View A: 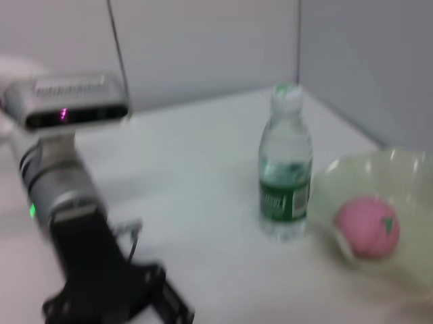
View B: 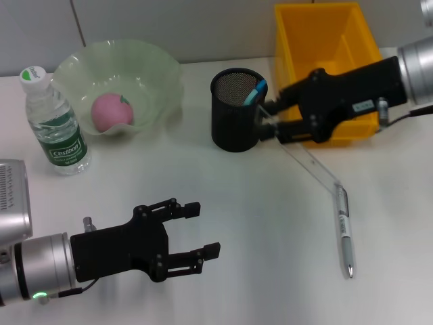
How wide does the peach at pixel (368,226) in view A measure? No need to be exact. 6cm.
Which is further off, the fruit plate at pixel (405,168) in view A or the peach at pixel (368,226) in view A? The fruit plate.
